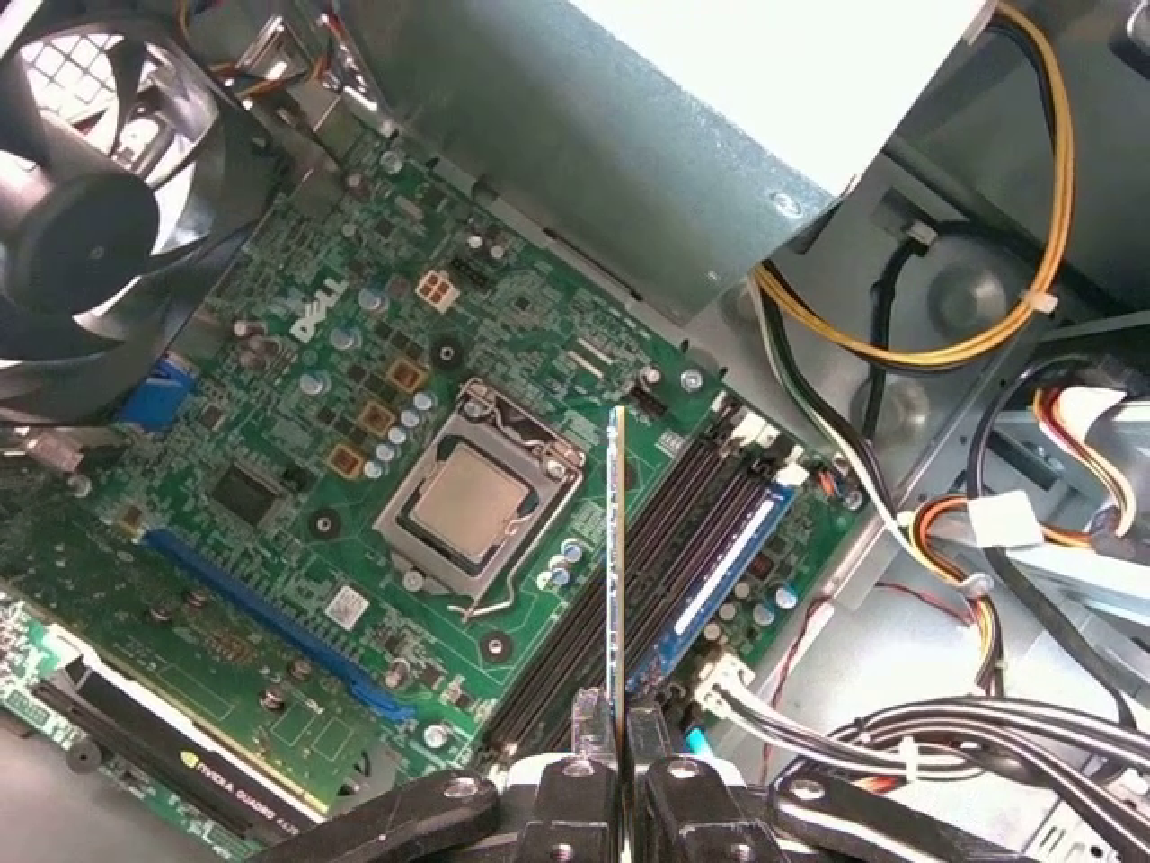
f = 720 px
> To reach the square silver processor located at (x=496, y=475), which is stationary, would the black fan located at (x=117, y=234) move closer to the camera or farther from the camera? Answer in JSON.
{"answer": "farther"}
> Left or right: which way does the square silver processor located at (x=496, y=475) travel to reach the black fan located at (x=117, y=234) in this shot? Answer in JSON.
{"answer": "left"}
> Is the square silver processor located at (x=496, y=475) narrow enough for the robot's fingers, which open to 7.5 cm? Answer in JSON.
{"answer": true}
